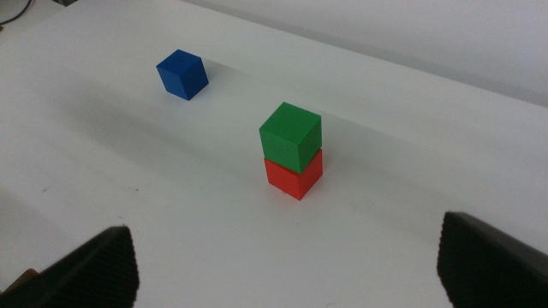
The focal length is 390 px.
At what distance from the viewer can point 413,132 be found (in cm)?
52.3

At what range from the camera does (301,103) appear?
1.903ft

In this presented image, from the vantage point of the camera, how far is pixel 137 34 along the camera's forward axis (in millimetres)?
743

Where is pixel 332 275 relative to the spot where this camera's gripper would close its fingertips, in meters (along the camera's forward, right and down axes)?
(0.290, 0.060, 0.094)

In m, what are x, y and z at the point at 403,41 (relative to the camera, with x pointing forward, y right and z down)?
(0.658, 0.229, -0.194)

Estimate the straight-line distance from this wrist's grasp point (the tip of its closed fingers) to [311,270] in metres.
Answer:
0.311

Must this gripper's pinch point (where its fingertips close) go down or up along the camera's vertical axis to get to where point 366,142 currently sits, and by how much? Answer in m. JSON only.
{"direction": "up", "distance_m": 0.050}

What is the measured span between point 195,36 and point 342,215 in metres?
0.450

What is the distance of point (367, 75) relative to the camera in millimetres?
606

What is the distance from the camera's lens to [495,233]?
0.350 ft

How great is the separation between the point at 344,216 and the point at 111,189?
0.999ft

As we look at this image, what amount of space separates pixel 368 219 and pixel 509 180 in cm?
17.5

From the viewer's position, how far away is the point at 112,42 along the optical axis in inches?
29.04

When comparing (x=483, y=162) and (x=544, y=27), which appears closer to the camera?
(x=483, y=162)

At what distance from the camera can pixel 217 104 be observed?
59.7cm

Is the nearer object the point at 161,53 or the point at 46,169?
the point at 46,169

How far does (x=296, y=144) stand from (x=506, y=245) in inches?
11.82

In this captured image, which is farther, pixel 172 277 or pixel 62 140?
pixel 62 140

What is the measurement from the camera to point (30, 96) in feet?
2.171

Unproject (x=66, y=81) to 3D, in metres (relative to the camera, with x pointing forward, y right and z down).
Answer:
(0.677, -0.352, -0.129)

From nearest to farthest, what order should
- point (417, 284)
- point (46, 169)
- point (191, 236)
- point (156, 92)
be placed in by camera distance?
point (417, 284) → point (191, 236) → point (46, 169) → point (156, 92)

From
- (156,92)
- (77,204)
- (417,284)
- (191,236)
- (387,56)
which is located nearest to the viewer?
(417,284)

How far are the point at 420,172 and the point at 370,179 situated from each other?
0.062 m

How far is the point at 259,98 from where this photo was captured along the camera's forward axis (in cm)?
59.6

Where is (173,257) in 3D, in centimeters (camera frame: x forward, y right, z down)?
(44.1, -10.8, 11.6)

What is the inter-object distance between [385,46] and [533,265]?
25.50 inches

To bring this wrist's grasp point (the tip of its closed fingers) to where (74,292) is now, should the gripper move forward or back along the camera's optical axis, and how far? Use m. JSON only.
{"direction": "back", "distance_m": 0.035}
